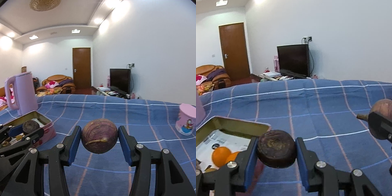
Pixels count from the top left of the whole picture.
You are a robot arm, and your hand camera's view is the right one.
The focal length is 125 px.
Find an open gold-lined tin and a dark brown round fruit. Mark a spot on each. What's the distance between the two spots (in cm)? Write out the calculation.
Open gold-lined tin: pixel (239, 124), depth: about 24.2 cm
Dark brown round fruit: pixel (276, 149), depth: about 10.0 cm
Offset across the image: about 7.4 cm
Depth offset = 24.2 - 10.0 = 14.2 cm
Total distance = sqrt(offset across the image^2 + depth offset^2) = sqrt(7.4^2 + 14.2^2) = 16.0 cm
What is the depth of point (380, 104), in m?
0.103
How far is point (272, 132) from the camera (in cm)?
11.2
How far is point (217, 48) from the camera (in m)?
3.409
